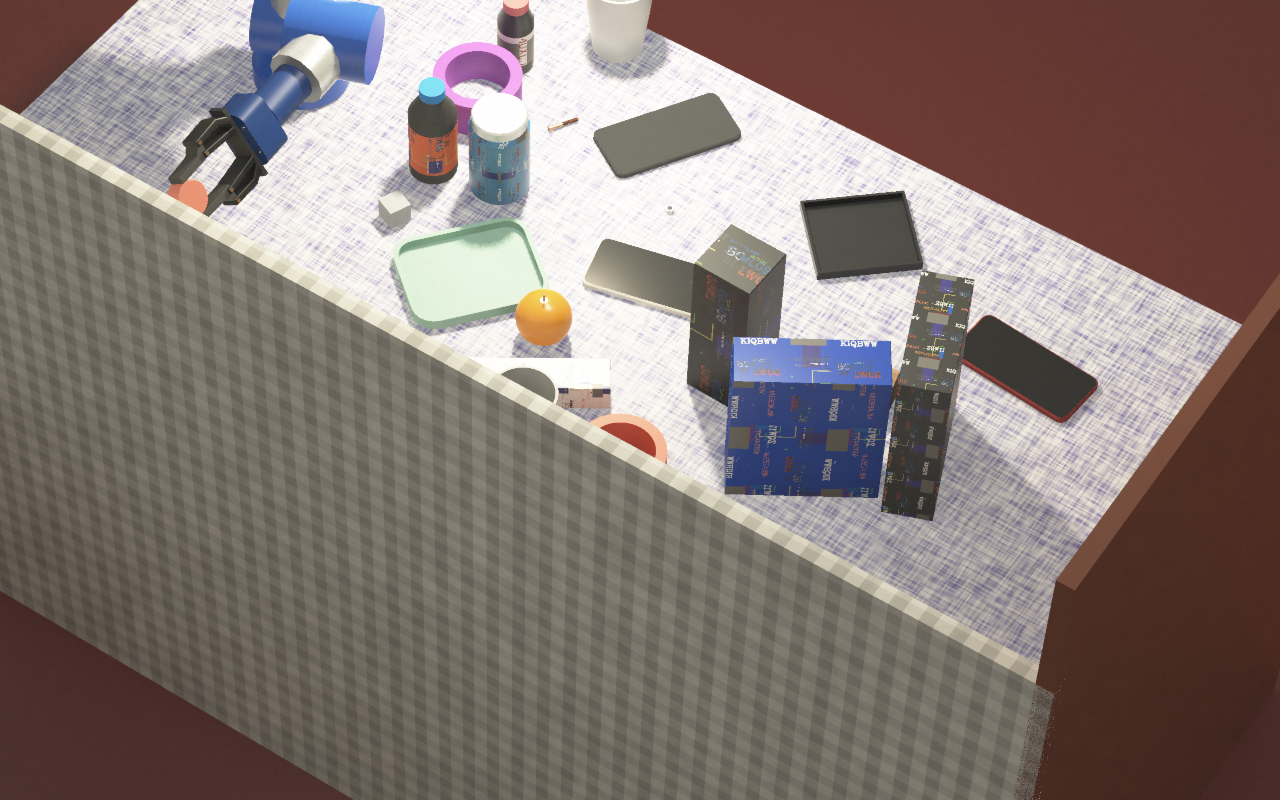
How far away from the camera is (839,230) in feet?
14.42

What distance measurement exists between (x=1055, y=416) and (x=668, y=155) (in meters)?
0.56

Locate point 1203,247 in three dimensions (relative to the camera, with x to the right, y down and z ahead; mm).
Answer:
(762, -206, 5217)

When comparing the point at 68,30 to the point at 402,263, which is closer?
the point at 402,263

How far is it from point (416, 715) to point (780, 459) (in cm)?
57.7

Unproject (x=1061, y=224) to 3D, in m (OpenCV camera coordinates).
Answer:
(0.572, -0.238, 5.235)

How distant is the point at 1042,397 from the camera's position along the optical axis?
4.25 m

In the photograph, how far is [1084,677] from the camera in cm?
371.5

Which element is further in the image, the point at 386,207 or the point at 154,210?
the point at 386,207

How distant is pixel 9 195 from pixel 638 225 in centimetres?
72.5

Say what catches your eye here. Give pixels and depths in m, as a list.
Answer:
- box (807,417): 4.053 m

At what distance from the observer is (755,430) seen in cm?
407.2

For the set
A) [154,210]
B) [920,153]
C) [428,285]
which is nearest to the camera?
[154,210]

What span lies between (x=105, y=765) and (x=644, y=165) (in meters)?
0.99

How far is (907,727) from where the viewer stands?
3813mm

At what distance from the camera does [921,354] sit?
4.00 metres

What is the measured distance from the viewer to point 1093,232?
5.23 meters

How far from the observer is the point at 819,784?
156.91 inches
